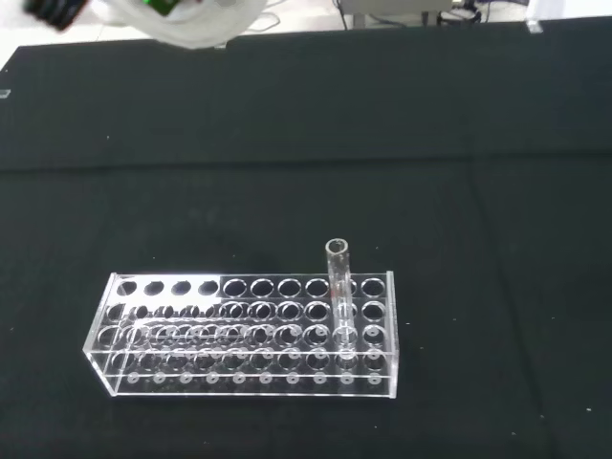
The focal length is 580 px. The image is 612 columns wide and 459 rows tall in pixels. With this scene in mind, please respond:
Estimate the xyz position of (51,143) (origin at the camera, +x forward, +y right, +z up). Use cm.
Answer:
(78.1, -34.1, 11.5)

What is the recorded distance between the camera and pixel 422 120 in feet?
2.538

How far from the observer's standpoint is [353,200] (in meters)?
0.672

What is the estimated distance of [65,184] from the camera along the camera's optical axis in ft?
2.365

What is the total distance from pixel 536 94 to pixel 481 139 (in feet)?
0.432

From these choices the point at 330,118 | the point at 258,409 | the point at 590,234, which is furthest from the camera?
the point at 330,118

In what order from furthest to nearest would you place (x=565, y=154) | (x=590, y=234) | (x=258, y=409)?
(x=565, y=154)
(x=590, y=234)
(x=258, y=409)

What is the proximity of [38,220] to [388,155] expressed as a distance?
16.57 inches

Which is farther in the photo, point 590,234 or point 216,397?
point 590,234

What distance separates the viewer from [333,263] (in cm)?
42.8

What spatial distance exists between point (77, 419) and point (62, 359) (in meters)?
0.067

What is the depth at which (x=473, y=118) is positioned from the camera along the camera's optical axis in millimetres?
771

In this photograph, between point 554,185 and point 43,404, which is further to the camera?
point 554,185

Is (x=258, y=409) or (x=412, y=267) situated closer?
(x=258, y=409)

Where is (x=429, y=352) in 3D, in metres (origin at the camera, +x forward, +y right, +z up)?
(0.527, 0.109, -0.110)

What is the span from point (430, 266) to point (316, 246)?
0.396 feet

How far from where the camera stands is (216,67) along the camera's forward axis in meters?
0.894

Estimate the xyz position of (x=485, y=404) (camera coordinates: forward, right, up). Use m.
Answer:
(0.489, 0.147, -0.145)

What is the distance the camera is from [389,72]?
2.822 feet

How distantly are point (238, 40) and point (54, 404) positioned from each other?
2.103 ft

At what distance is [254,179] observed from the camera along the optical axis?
2.324ft

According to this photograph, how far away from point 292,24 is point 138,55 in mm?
1587

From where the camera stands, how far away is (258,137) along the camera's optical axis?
766 millimetres
